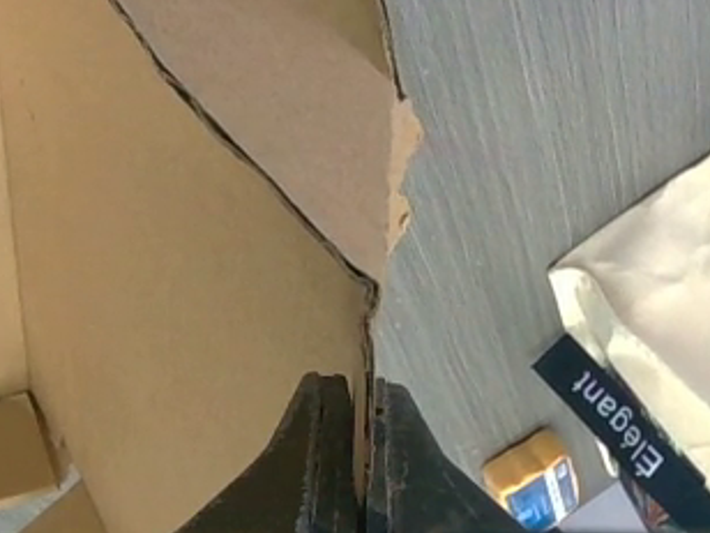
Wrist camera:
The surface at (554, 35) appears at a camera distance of 47.9 centimeters.
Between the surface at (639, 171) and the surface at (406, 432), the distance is 50.9 centimeters.
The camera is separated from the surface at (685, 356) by 55.3 centimeters.
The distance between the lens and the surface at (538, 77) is 49.2 centimeters.
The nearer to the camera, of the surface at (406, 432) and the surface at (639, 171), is the surface at (406, 432).
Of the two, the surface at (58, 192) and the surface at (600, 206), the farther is the surface at (600, 206).
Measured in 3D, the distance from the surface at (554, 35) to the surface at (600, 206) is 14.9 centimeters.
